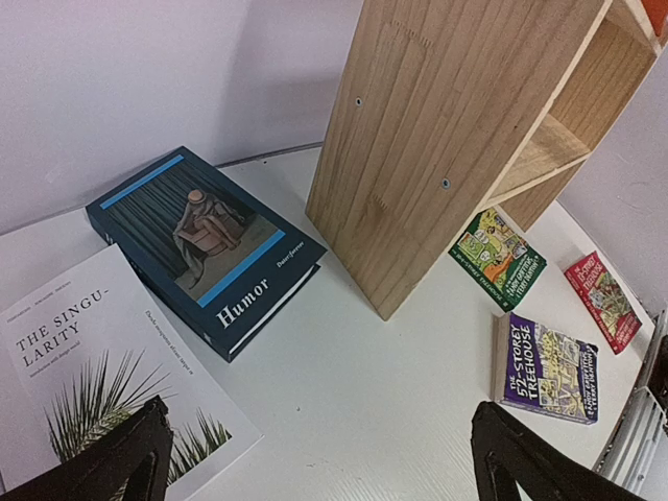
The distance between the camera and the spot at pixel (448, 430) comes out to 0.361 m.
The spot at pixel (15, 276) has a depth from the camera of 0.342 m.
The distance between the camera and the spot at pixel (321, 228) comes out to 0.492 m.
From the viewpoint of this photo, the spot at pixel (404, 63) is 0.279 m away.
The z-distance from the camera to the spot at pixel (153, 384) is 0.289 m.
